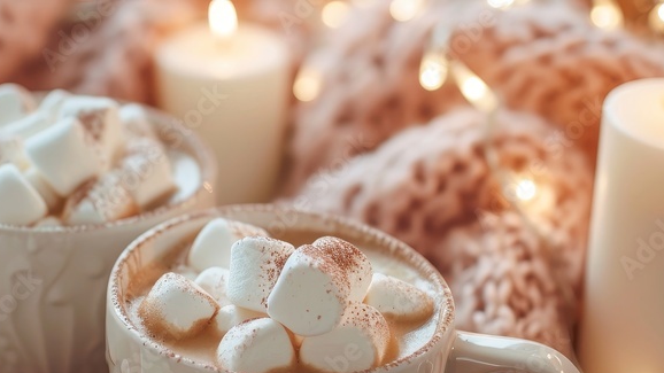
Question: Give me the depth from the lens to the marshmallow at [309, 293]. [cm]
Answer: 39.3 cm

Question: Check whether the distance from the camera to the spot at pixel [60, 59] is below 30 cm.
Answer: no

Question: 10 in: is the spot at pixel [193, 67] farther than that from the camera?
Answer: yes

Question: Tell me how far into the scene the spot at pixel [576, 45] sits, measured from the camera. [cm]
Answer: 54.7 cm

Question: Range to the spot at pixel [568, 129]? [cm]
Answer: 54.8 cm

